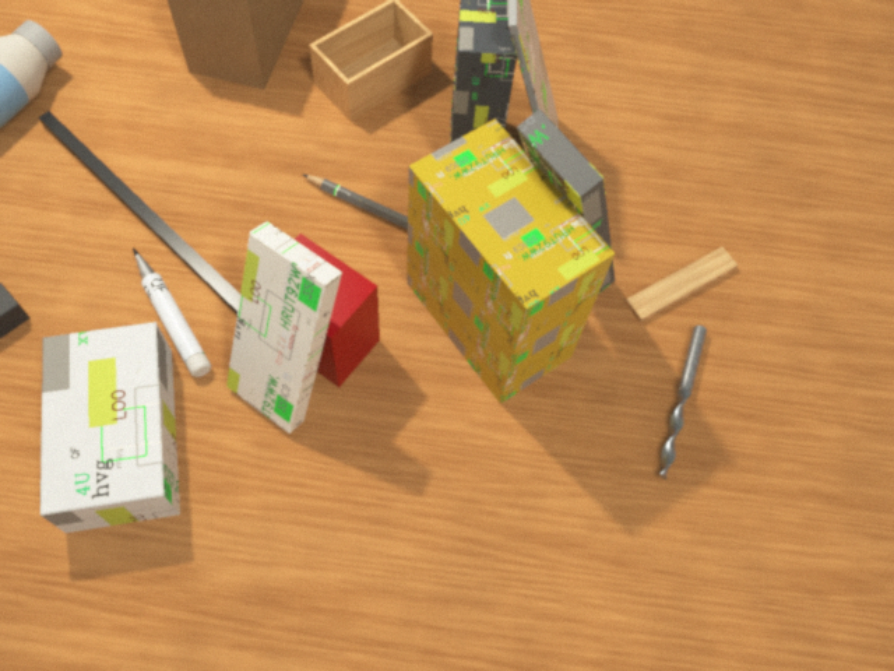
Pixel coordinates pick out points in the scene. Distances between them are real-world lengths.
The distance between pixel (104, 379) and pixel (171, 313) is 6 cm.
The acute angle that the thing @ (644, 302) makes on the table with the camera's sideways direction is 31°.
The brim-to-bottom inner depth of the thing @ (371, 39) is 3 cm.
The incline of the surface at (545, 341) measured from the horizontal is 90°.
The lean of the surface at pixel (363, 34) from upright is 0°.
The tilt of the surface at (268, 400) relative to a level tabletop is 68°.
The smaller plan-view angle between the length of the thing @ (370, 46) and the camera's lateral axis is 40°.
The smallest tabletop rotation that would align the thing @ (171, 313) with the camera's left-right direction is 58°.
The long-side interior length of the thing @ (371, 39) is 7 cm.
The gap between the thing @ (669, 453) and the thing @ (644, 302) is 2 cm.
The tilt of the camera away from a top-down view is 26°.
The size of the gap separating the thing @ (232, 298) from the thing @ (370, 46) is 14 cm.
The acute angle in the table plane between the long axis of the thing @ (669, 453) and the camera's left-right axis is 70°.
